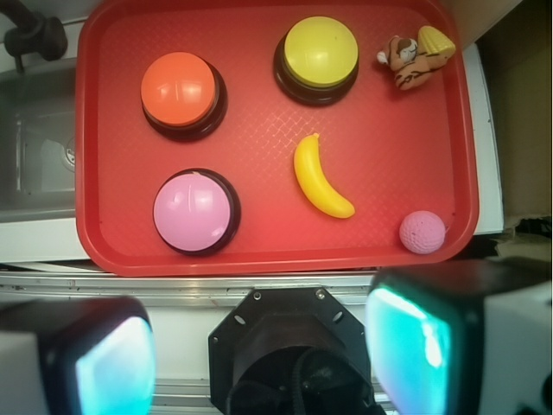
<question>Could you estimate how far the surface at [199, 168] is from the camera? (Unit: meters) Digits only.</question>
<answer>0.29</answer>
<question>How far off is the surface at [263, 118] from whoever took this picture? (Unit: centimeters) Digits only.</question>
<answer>29</answer>
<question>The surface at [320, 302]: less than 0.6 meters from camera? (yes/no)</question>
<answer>yes</answer>
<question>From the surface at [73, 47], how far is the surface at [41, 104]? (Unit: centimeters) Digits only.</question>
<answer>7</answer>
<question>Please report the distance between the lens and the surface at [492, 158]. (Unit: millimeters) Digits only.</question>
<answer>294</answer>
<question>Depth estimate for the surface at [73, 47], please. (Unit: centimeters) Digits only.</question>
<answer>29</answer>
